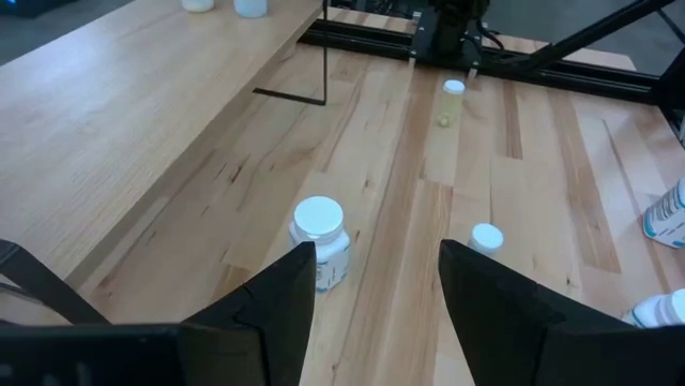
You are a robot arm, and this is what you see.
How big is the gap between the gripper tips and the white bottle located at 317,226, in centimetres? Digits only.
16.2

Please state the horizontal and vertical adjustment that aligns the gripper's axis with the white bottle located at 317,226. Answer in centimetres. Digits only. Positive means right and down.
[-3.3, 5.8]

